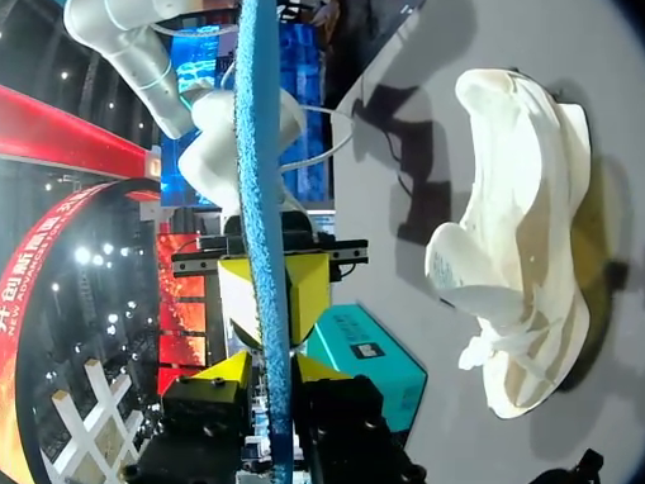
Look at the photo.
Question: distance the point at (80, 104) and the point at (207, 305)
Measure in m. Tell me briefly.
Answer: I get 5.50 m.

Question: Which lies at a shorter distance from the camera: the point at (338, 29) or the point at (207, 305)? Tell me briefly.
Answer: The point at (338, 29), it seems.

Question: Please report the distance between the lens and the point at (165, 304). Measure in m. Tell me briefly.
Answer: 5.55 m or so.

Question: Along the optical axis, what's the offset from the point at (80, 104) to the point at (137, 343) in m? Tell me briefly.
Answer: Estimated 1.93 m.

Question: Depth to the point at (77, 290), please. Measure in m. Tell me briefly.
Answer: 3.40 m.

